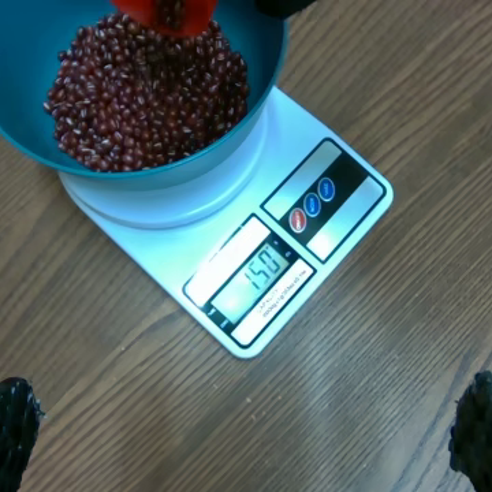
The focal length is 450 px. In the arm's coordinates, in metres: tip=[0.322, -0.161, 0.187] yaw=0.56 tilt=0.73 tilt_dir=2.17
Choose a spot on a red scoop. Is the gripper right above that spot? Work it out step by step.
Red scoop: pixel (174, 22)
Spot straight below the gripper: (261, 382)
Offset right in the picture: about -0.042 m
Offset up in the picture: about 0.175 m
Picture right, in the arm's axes = (cos(yaw), sin(yaw)) = (cos(0.56), sin(0.56)) = (0.847, 0.531)
Picture up, in the arm's axes = (-sin(yaw), cos(yaw)) = (-0.531, 0.847)
Move = offset right * picture right + offset up * picture up = -0.042 * (0.847, 0.531) + 0.175 * (-0.531, 0.847) = (-0.128, 0.126) m
Goal = tip + move = (0.322, -0.161) + (-0.128, 0.126) = (0.194, -0.035) m
Length of the move = sqrt((-0.128)^2 + 0.126^2) = 0.180 m
Lined up (within 0.02 m)? 0.180 >= 0.02, so no
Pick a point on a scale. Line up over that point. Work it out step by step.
Scale: pixel (241, 237)
Spot straight below the gripper: (261, 382)
Offset right in the picture: about -0.012 m
Offset up in the picture: about 0.089 m
Picture right, in the arm's axes = (cos(yaw), sin(yaw)) = (cos(0.56), sin(0.56)) = (0.847, 0.531)
Picture up, in the arm's axes = (-sin(yaw), cos(yaw)) = (-0.531, 0.847)
Move = offset right * picture right + offset up * picture up = -0.012 * (0.847, 0.531) + 0.089 * (-0.531, 0.847) = (-0.057, 0.069) m
Goal = tip + move = (0.322, -0.161) + (-0.057, 0.069) = (0.265, -0.092) m
Length of the move = sqrt((-0.057)^2 + 0.069^2) = 0.089 m
Lined up before the move (within 0.02 m)? 0.089 >= 0.02, so no
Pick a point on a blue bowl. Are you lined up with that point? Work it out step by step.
Blue bowl: pixel (22, 29)
Spot straight below the gripper: (261, 382)
Offset right in the picture: about -0.139 m
Offset up in the picture: about 0.199 m
Picture right, in the arm's axes = (cos(yaw), sin(yaw)) = (cos(0.56), sin(0.56)) = (0.847, 0.531)
Picture up, in the arm's axes = (-sin(yaw), cos(yaw)) = (-0.531, 0.847)
Move = offset right * picture right + offset up * picture up = -0.139 * (0.847, 0.531) + 0.199 * (-0.531, 0.847) = (-0.223, 0.095) m
Goal = tip + move = (0.322, -0.161) + (-0.223, 0.095) = (0.099, -0.066) m
Length of the move = sqrt((-0.223)^2 + 0.095^2) = 0.242 m
Lined up (within 0.02 m)? 0.242 >= 0.02, so no
